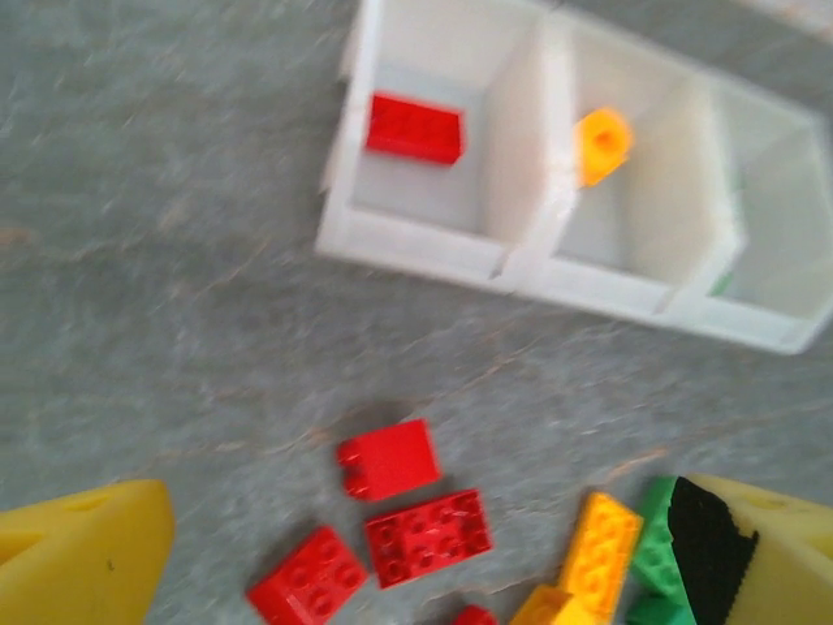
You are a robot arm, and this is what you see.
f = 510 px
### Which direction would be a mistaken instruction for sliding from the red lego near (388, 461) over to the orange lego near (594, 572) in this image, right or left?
Left

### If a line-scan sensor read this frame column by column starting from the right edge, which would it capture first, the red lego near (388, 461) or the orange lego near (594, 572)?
The orange lego

